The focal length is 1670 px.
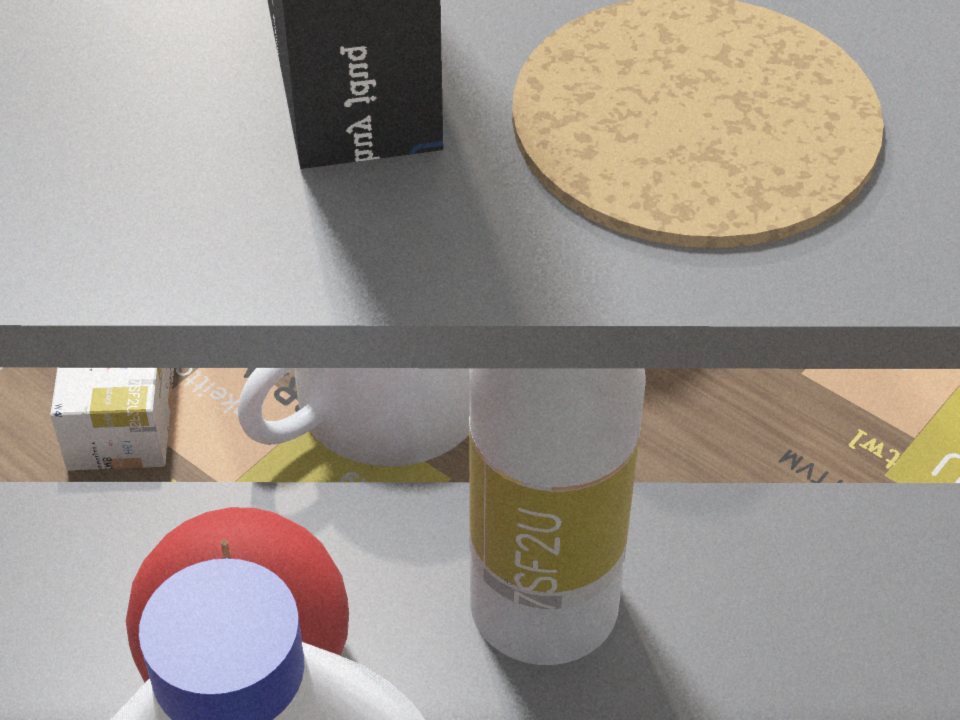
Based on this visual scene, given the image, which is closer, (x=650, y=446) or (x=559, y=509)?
(x=559, y=509)

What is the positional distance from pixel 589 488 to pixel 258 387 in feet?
0.58

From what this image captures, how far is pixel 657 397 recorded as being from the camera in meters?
0.76

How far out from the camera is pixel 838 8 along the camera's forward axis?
0.47 metres

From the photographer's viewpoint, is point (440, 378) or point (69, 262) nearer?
point (69, 262)

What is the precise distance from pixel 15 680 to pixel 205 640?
362 mm

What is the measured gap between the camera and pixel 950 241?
0.41 m

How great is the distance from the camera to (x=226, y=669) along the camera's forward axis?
0.31 metres

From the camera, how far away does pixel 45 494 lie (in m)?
0.70

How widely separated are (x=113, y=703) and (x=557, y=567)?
182mm

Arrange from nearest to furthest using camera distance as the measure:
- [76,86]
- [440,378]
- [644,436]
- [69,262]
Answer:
[69,262], [76,86], [440,378], [644,436]

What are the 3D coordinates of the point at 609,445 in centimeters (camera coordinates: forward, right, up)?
(55.5, 4.3, -2.8)

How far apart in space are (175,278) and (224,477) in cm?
33.5

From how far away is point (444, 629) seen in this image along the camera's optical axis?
2.166ft

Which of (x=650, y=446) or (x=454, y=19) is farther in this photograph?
(x=650, y=446)

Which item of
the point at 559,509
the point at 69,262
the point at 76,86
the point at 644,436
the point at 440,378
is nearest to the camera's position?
the point at 69,262

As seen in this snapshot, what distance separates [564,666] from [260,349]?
0.29 metres

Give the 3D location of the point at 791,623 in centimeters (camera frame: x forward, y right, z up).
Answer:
(66.3, 12.4, -10.5)

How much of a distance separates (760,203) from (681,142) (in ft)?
0.10

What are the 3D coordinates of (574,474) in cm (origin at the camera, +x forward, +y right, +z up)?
(55.9, 3.2, -3.8)

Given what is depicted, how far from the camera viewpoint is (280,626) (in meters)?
0.32

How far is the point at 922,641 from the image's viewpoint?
0.66m

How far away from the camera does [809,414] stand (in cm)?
75.4
